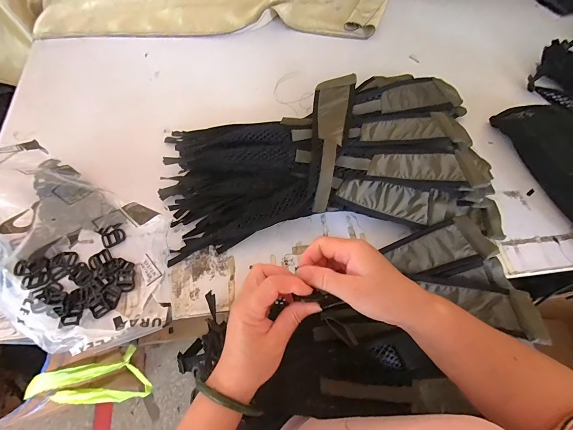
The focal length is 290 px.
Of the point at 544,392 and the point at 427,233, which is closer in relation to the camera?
the point at 544,392

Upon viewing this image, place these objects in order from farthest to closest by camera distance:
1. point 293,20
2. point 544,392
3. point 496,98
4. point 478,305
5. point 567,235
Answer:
point 293,20
point 496,98
point 567,235
point 478,305
point 544,392

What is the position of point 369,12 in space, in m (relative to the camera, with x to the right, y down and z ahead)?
(0.205, -0.499, 0.729)

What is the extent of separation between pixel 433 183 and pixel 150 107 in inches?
22.41

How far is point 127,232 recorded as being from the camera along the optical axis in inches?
20.13

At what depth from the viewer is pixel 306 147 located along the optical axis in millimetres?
492

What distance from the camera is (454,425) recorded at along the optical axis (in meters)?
0.26

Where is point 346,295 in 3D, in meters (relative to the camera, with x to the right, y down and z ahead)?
(0.058, 0.078, 0.286)

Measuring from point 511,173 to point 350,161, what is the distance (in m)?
0.34

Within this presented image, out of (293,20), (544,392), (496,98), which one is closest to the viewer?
(544,392)

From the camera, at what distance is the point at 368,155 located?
493 millimetres

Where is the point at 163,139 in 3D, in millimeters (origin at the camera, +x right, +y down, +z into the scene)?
(-248, -152, 592)

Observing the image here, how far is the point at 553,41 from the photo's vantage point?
63.4cm

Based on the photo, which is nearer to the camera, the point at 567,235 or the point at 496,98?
the point at 567,235

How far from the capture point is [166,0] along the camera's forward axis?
0.75m

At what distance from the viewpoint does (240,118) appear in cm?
61.5

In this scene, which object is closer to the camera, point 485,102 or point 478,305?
point 478,305

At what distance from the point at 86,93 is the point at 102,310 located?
47.3 cm

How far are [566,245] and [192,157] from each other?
2.186 ft

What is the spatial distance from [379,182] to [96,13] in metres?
0.81

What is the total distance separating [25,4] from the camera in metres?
0.78

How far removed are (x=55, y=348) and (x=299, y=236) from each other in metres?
0.38

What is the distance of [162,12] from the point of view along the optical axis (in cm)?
73.8
